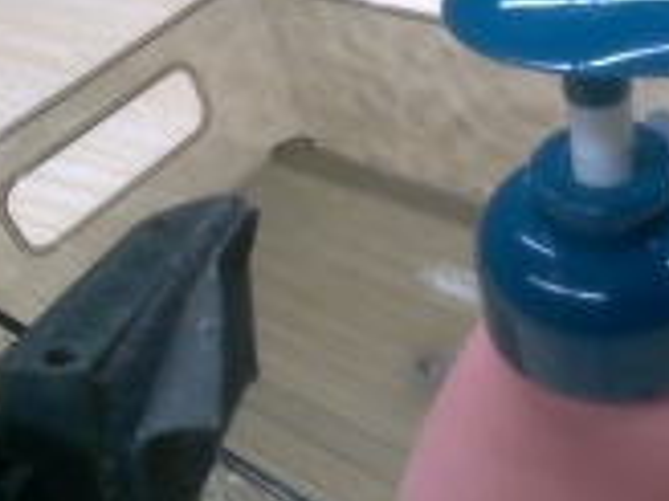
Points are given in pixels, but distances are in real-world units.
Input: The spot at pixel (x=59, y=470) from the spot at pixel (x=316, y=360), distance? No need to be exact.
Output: 22 cm
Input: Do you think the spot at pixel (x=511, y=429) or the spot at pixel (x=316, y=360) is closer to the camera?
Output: The spot at pixel (x=511, y=429)
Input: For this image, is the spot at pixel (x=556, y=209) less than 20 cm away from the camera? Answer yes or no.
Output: Yes
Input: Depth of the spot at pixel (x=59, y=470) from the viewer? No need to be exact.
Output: 7 cm
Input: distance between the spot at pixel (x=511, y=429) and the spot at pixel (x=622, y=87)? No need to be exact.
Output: 5 cm
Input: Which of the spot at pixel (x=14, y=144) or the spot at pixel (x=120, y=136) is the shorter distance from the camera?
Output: The spot at pixel (x=14, y=144)
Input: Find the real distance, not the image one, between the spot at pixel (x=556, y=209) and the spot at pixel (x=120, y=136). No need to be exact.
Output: 34 cm
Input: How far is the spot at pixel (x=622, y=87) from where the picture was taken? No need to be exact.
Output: 10 cm
